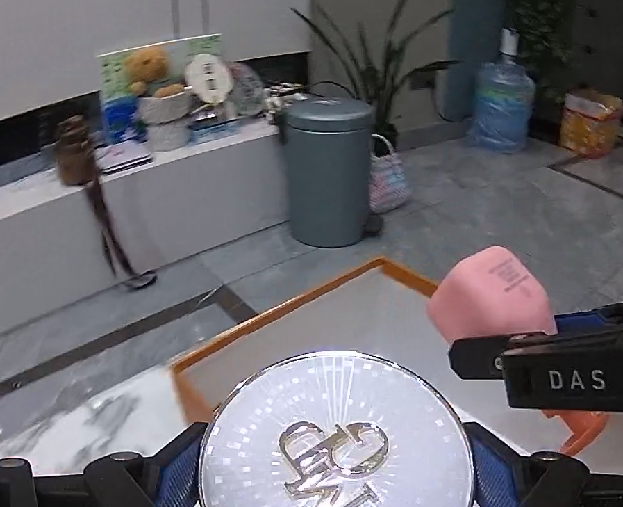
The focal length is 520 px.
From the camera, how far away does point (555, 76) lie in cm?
226.3

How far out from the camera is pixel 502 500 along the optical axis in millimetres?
101

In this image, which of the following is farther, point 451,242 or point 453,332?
point 451,242

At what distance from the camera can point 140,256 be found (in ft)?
4.602

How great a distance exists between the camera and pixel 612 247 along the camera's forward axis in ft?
4.985

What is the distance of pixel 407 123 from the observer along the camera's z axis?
2.222m

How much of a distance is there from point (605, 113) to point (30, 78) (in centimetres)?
240.6

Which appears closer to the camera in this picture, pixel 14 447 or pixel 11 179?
pixel 14 447

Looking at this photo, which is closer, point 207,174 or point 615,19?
point 207,174

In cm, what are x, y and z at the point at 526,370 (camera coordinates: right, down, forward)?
(6.3, 3.3, 14.0)

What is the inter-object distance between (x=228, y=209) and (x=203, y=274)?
21.6cm

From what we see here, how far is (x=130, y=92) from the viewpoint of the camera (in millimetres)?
1376

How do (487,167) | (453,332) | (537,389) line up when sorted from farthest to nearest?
(487,167) > (453,332) > (537,389)

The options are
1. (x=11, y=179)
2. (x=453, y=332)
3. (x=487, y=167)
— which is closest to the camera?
(x=453, y=332)

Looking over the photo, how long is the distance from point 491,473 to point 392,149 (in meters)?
1.718

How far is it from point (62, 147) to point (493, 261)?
1254 mm

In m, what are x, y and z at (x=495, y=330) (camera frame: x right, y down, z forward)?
(0.075, 0.030, 0.202)

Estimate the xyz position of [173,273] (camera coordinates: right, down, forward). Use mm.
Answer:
(-392, 52, 1439)

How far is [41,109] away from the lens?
1334 millimetres

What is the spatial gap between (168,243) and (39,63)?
0.655 metres

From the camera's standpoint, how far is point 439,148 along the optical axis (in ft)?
7.601

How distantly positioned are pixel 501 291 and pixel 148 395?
37.4 cm

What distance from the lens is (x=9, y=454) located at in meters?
0.400
